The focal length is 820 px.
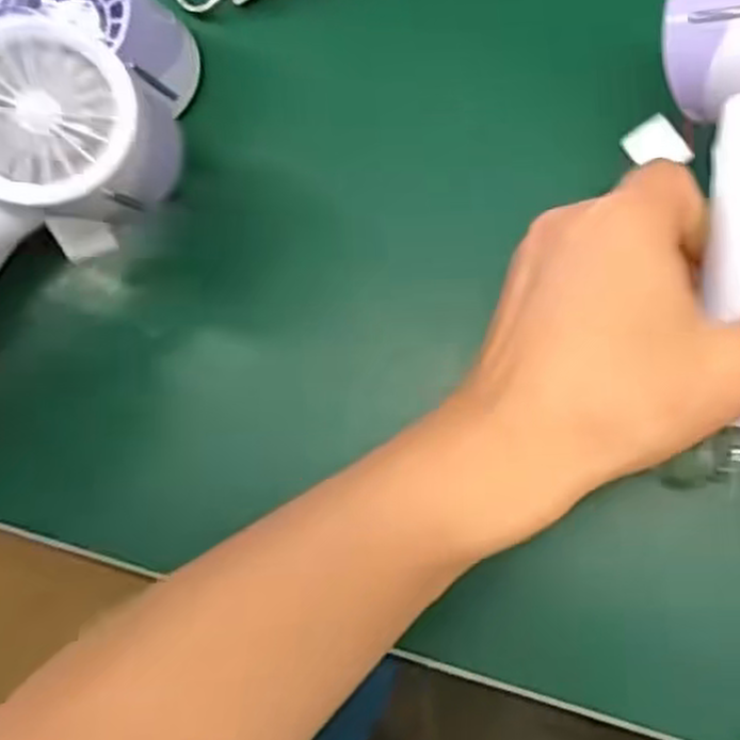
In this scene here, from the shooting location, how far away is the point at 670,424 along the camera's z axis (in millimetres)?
239

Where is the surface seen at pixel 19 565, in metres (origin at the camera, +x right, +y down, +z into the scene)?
(-0.181, 0.104, 0.515)

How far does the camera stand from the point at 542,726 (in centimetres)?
47.2

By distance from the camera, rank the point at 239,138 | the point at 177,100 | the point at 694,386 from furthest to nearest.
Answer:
the point at 239,138 → the point at 177,100 → the point at 694,386

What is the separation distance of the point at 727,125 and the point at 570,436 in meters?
0.128

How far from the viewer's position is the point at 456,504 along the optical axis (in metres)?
0.250

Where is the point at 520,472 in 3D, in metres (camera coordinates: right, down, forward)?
(0.047, 0.030, 0.244)

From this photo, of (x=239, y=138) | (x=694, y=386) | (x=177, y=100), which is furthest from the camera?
(x=239, y=138)

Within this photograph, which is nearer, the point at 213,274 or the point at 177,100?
the point at 177,100

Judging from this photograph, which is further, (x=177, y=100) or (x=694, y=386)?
(x=177, y=100)

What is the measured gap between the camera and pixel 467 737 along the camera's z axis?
48.0cm

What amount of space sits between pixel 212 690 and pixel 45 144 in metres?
0.190

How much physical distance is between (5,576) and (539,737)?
1.005 ft

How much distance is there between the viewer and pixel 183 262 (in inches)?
17.73

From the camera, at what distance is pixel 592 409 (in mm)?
238

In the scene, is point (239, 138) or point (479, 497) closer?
point (479, 497)

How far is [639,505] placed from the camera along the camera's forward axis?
362 millimetres

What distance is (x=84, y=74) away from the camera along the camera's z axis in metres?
0.303

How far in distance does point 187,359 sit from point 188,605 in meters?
0.191

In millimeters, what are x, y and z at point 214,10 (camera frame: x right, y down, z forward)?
(-70, -176, 413)

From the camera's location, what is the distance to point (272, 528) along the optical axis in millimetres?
294

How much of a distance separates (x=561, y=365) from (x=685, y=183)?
0.090 meters

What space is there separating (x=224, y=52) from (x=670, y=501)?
0.306m
